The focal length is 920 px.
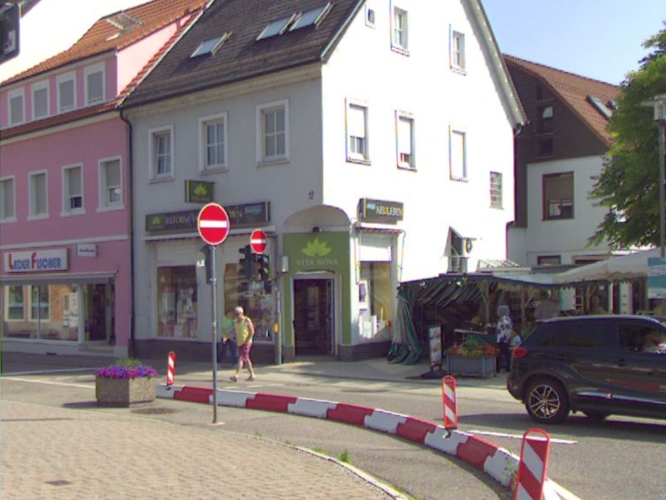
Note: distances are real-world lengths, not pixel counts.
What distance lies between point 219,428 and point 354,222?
517 inches

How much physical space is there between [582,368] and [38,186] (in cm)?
2319

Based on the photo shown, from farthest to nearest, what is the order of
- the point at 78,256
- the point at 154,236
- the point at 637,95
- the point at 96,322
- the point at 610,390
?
the point at 96,322 → the point at 78,256 → the point at 154,236 → the point at 637,95 → the point at 610,390

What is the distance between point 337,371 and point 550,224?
16209 mm

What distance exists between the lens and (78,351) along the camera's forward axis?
1182 inches

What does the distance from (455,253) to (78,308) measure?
12.4 meters

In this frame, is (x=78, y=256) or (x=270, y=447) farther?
(x=78, y=256)

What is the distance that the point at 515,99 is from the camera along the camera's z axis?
1318 inches

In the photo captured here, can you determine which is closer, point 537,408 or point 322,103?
point 537,408

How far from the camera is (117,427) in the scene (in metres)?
11.8

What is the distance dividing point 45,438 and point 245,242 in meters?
15.9

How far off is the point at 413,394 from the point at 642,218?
9.87 m

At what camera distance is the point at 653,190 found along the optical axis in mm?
24367

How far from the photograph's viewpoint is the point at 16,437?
33.0 feet

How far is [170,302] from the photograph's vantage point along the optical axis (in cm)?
2794

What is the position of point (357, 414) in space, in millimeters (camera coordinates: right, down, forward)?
(322, 2348, 13813)

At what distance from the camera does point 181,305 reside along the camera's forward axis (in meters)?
27.9

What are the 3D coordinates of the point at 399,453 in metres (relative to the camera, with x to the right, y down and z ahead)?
(0.73, 2.23, 10.66)

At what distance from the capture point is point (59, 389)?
18675mm

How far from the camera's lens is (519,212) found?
1429 inches

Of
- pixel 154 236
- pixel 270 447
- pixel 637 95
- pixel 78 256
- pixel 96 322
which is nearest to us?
pixel 270 447

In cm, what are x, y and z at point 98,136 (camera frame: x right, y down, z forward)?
(-770, -364, 2952)

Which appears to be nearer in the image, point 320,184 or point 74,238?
point 320,184
